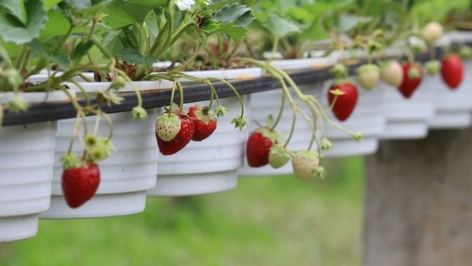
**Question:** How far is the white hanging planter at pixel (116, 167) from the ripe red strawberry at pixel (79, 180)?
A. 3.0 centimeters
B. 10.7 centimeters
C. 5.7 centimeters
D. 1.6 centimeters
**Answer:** B.

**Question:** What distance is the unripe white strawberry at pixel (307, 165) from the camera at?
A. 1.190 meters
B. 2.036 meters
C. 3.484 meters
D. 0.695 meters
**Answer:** A.

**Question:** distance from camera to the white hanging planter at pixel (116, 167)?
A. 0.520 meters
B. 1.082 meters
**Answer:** B.

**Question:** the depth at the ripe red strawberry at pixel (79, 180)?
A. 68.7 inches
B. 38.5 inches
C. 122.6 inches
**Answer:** B.

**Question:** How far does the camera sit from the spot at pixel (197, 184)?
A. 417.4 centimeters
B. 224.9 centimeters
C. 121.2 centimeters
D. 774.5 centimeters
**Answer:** C.

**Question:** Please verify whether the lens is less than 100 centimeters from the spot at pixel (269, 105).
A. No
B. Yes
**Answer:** A.

